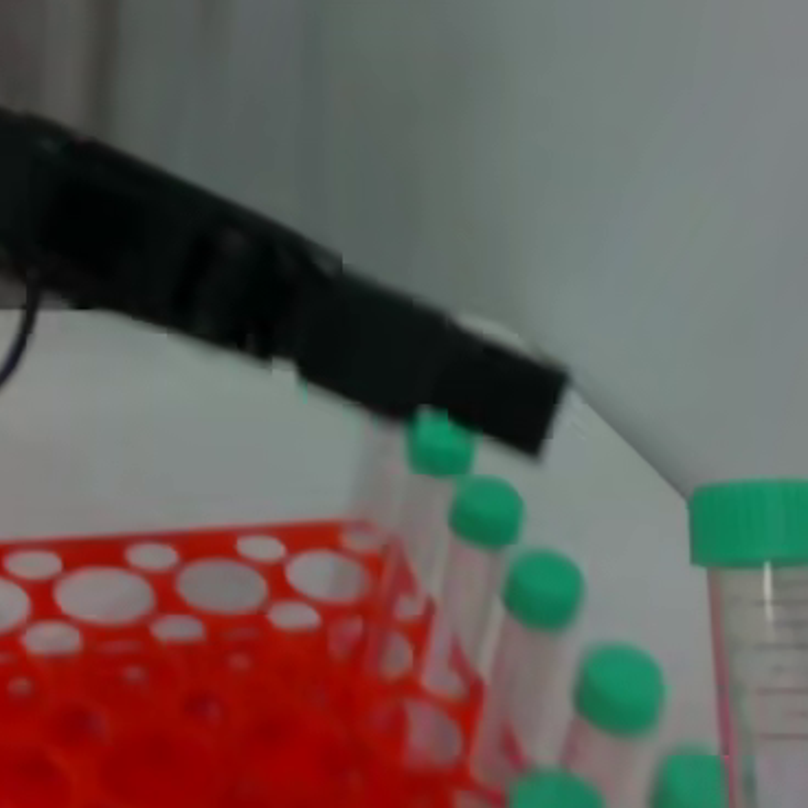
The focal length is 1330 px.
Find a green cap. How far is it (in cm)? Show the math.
Pixel: (620, 692)
Opposite edges: (610, 731), (632, 646)
Size in pixels = √((632 - 610)² + (731 - 646)²) = 88 px
Physical size ≈ 2.2 cm
Depth = focal length · physical size / size in pixels = 1330 · 2.2 / 88 = 33.3 cm
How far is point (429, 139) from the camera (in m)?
0.863
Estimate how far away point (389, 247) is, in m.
0.912
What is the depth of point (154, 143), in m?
1.390
